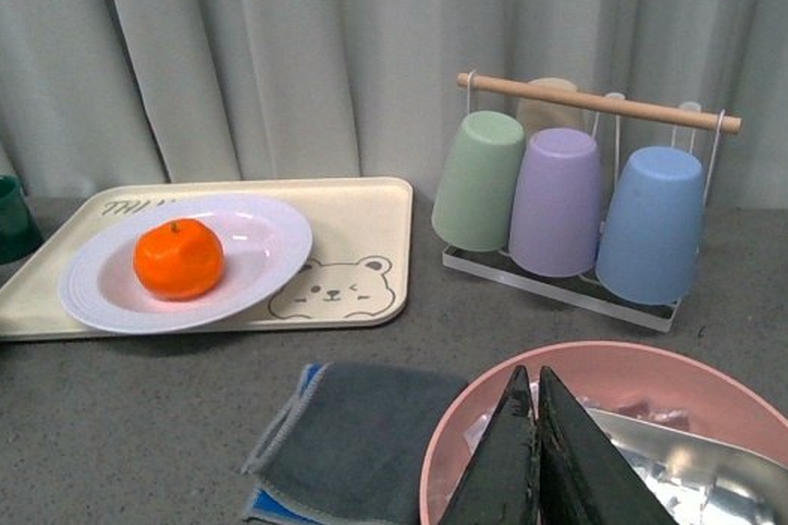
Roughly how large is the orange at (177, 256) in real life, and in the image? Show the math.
True size: about 7.1 cm
Edges: (166, 224), (191, 297)
Size in pixels = sqrt((191 - 166)^2 + (297 - 224)^2) = 77 px
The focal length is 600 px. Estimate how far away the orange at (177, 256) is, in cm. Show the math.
Depth = focal length * true size / size in pixels = 600 * 7.1 / 77 = 55.3 cm
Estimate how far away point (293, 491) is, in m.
0.379
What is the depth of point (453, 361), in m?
0.498
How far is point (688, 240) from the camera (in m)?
0.448
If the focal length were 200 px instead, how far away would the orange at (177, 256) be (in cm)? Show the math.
Depth = focal length * true size / size in pixels = 200 * 7.1 / 77 = 18.4 cm
